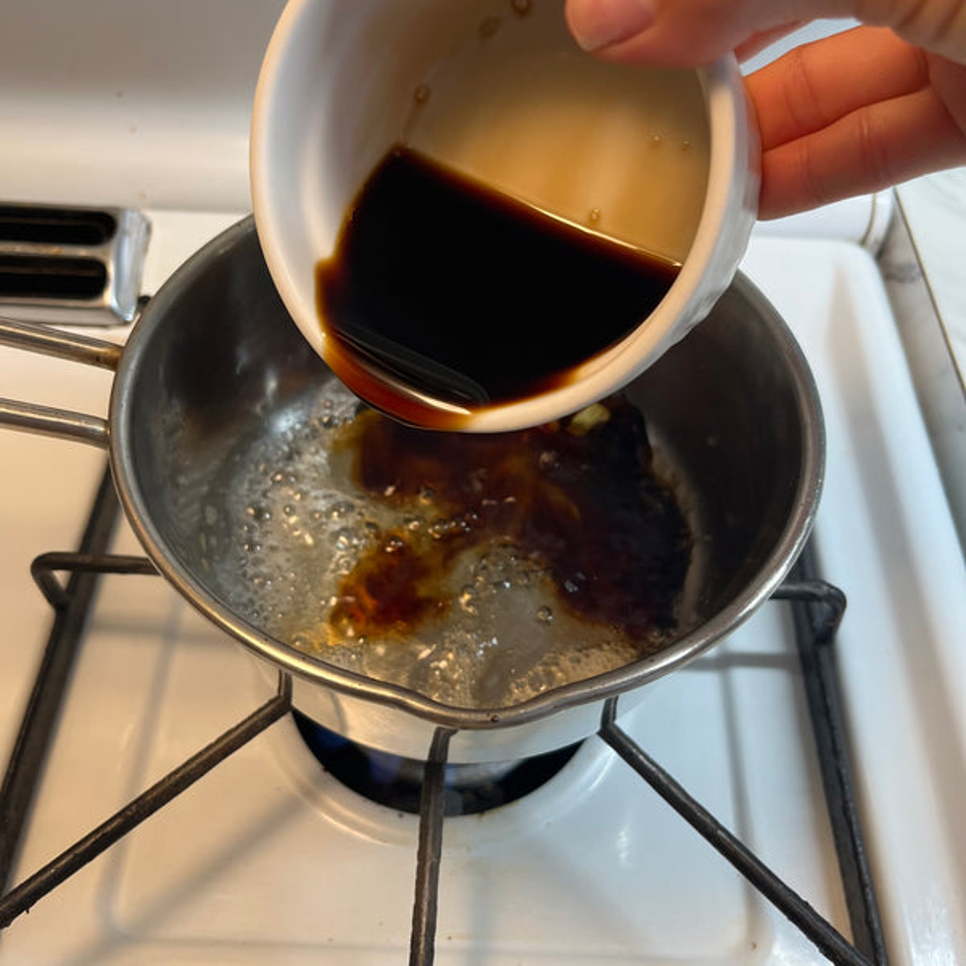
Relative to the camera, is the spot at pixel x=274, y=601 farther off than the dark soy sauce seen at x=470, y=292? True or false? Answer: True
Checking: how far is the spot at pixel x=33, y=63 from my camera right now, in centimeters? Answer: 33.5 centimeters
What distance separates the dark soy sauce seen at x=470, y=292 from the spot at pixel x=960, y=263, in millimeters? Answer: 134 millimeters
